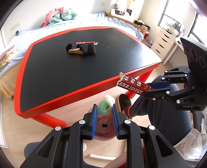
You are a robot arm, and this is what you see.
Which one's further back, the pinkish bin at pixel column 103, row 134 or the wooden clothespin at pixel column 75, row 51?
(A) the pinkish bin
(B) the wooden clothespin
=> A
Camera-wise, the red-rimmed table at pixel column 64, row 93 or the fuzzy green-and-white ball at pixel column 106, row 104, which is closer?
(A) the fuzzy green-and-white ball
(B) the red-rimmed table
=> A
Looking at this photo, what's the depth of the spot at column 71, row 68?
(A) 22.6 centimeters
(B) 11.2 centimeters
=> A
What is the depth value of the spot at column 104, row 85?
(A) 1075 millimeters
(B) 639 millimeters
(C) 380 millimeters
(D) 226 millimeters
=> D
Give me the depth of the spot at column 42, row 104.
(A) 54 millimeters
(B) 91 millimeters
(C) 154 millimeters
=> C
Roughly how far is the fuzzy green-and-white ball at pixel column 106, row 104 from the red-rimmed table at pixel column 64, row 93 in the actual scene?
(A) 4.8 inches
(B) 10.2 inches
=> A
